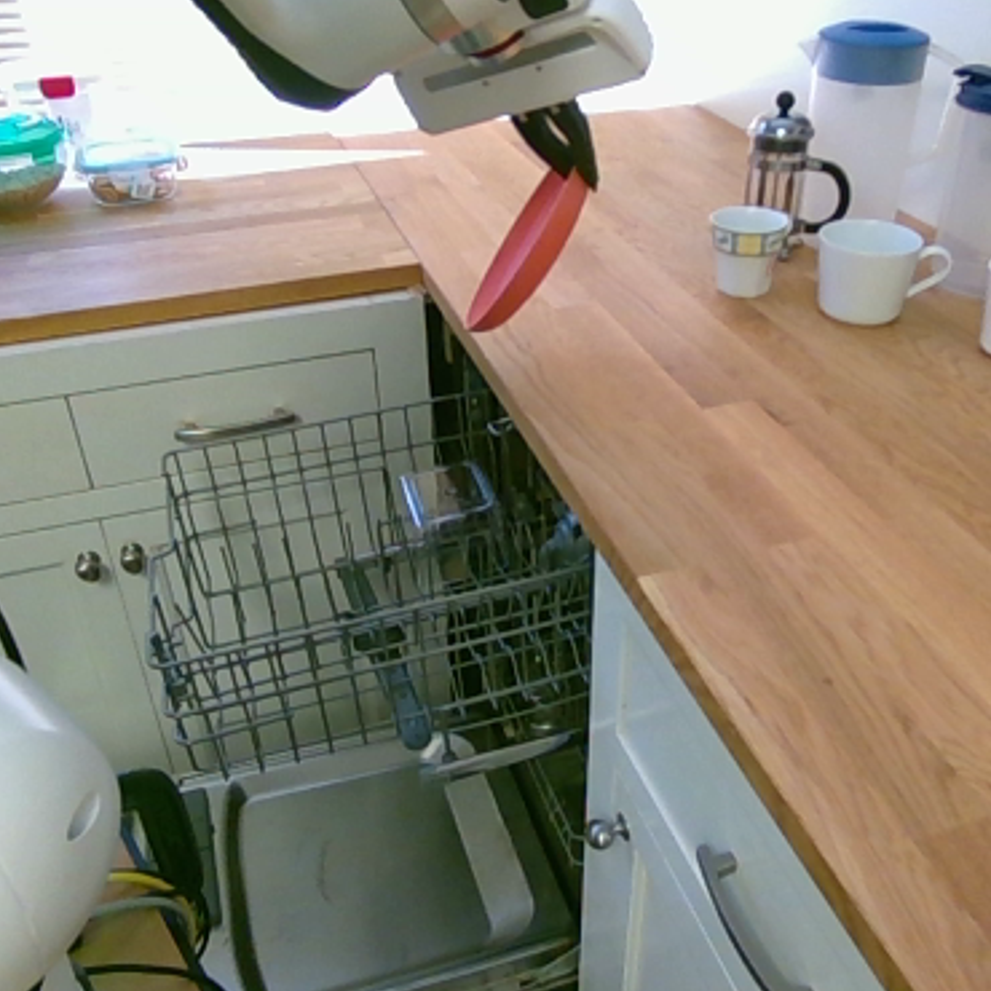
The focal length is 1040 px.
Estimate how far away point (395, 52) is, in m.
0.617
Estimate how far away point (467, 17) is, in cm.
60.9
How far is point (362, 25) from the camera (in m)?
0.597
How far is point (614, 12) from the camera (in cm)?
70.3
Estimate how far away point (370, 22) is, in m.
0.596
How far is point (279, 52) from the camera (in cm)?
59.9
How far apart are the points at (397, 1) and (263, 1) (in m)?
0.074
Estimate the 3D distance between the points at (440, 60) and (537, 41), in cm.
7.7
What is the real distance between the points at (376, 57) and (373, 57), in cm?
0.2
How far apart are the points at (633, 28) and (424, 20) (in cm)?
18.3
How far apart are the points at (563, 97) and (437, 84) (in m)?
0.098
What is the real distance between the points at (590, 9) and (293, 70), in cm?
21.1
